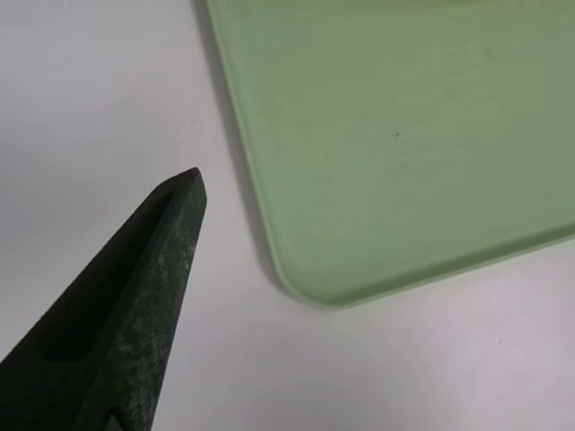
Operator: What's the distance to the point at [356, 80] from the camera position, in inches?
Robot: ~12.7 inches.
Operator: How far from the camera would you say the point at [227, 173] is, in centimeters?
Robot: ~31.6 centimeters.
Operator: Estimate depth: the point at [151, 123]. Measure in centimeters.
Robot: ~31.3 centimeters.
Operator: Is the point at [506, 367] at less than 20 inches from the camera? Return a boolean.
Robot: True
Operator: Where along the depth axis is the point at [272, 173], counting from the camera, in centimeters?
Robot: ~31.5 centimeters.
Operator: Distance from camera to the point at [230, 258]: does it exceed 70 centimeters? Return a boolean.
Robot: False
